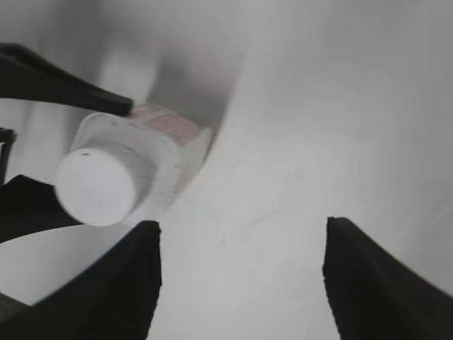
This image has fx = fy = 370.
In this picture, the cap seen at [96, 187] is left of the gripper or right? left
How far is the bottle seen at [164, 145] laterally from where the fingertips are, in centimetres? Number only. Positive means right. -3.9
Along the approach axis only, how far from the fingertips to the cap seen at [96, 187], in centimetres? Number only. 5.5
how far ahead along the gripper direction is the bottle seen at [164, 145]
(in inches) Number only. 3.3
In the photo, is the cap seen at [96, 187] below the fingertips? no
